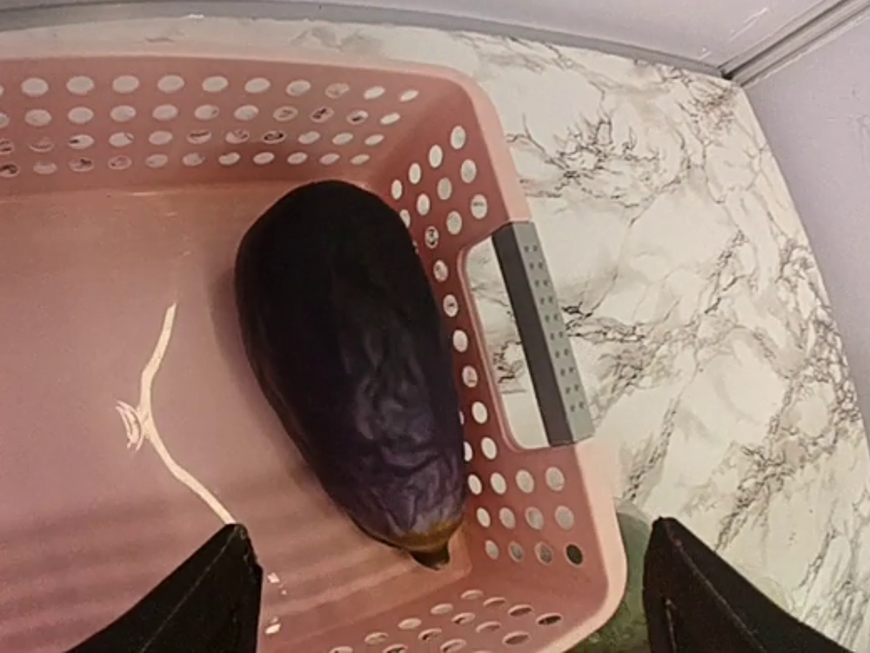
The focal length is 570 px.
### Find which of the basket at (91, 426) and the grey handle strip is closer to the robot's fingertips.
grey handle strip

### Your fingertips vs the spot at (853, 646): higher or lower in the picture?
higher

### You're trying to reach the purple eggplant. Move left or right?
left

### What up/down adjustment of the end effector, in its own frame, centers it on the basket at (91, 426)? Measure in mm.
down: 38

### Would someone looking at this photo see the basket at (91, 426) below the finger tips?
no

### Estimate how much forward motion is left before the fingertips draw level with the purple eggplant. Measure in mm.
84

